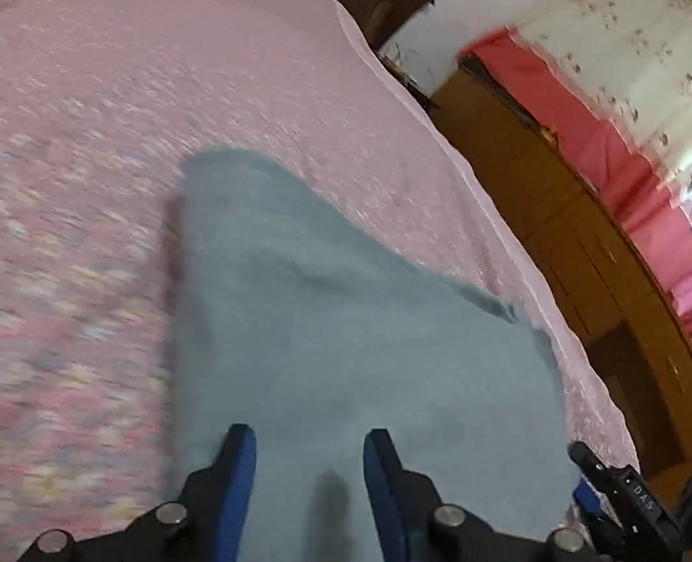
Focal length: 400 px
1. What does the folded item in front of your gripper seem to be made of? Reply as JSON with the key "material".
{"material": "fabric"}
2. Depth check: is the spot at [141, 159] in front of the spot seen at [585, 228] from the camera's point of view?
Yes
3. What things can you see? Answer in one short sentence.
I can see a folded grey cloth on a pink floral bedspread, brown wooden furniture, a pink and cream curtain, and black and blue gripper fingers.
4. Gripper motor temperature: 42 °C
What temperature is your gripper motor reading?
It reads 42 °C.
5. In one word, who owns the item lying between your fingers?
Unknown
